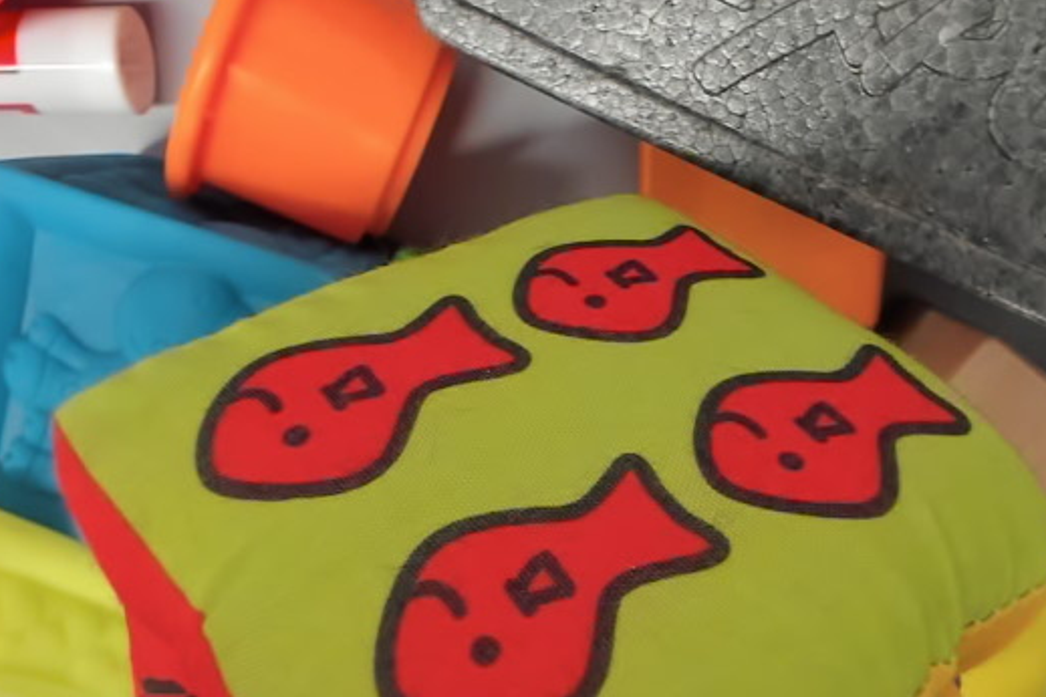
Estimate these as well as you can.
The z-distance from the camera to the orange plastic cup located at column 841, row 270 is 18.0 cm.
